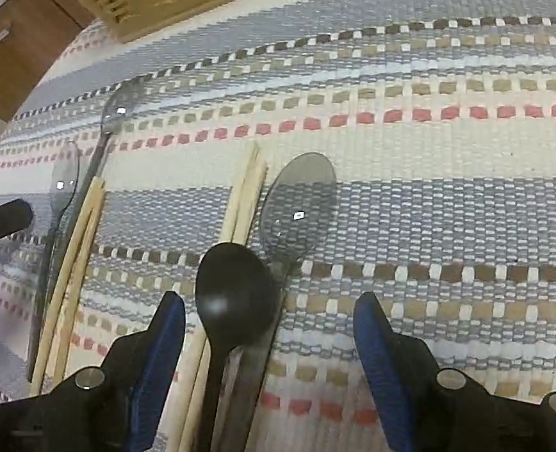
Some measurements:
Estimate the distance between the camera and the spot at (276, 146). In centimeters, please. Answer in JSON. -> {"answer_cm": 18.9}
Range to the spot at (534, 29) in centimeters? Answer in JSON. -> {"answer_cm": 14.7}
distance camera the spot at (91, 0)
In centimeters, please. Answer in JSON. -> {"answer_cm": 24.7}
